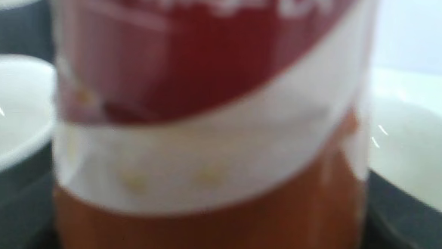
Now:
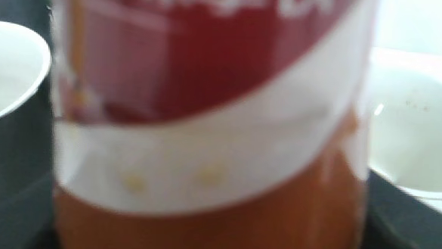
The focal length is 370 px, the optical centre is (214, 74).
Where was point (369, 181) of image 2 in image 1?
on the gripper
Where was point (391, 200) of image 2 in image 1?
on the gripper
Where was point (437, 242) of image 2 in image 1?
on the gripper
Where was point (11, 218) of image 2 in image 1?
on the gripper
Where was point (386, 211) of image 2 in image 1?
on the gripper
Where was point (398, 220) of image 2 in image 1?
on the gripper
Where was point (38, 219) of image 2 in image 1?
on the gripper
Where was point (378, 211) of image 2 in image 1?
on the gripper
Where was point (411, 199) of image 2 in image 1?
on the gripper
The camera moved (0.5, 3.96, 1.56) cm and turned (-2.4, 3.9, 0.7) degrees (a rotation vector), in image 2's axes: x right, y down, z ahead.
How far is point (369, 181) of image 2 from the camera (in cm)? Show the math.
Same point in image 1: it moves with the camera, so can't triangulate
Estimated depth ~ 8.6 cm
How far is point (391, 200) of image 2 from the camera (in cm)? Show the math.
Same point in image 1: it moves with the camera, so can't triangulate
Estimated depth ~ 7.7 cm
